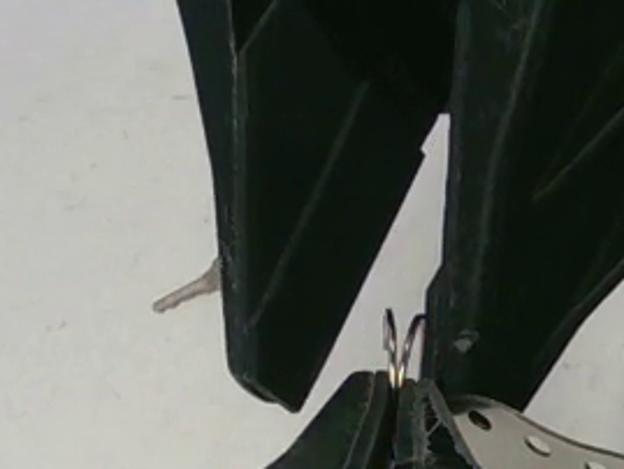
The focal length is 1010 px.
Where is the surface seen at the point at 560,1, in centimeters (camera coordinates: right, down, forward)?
(3.6, -3.4, 14.3)

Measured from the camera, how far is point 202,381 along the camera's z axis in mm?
457

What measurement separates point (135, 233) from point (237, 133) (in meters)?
0.362

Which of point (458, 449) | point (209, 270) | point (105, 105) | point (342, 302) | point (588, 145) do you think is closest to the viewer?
point (458, 449)

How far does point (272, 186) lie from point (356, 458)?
0.083m

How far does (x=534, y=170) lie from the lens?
5.87 inches

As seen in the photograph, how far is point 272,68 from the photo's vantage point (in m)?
0.181

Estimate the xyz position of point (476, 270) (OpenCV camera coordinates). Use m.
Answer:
(0.024, 0.005, 0.146)

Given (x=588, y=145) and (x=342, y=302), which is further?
(x=342, y=302)

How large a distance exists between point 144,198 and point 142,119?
0.064 meters

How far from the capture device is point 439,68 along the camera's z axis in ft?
0.691

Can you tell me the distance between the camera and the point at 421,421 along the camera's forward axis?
121 mm

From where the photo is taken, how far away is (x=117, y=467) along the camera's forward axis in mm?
444

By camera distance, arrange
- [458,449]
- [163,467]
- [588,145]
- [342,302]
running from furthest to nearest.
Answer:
1. [163,467]
2. [342,302]
3. [588,145]
4. [458,449]

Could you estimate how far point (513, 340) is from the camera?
0.149m

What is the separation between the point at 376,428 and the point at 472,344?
0.025 meters

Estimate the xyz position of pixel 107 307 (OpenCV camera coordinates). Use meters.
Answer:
(-0.098, 0.036, 0.507)

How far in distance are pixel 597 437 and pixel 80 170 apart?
33.9 centimetres

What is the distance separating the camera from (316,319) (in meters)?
0.191

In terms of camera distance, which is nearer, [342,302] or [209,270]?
[342,302]

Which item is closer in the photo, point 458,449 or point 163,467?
point 458,449

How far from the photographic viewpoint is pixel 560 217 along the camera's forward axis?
15.4cm
